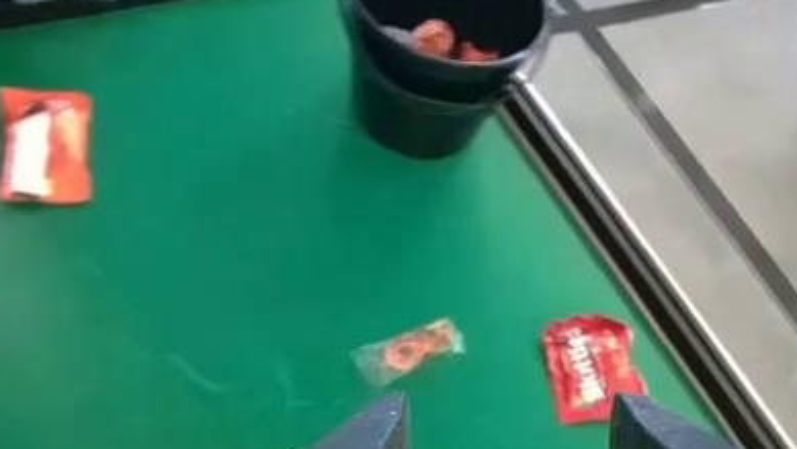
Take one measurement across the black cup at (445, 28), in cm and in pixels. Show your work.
Actual size: about 14.4 cm
Endpoints: (349, 28), (548, 28)
Size in pixels = 548 - 349 = 199 px
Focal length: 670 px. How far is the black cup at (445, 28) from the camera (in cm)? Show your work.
Distance from the camera = focal length * actual size / size in pixels = 670 * 14.4 / 199 = 48.5 cm
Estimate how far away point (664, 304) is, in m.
0.519
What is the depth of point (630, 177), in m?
1.758
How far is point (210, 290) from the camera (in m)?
0.441
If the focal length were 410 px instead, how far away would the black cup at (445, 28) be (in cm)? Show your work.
Distance from the camera = focal length * actual size / size in pixels = 410 * 14.4 / 199 = 29.7 cm
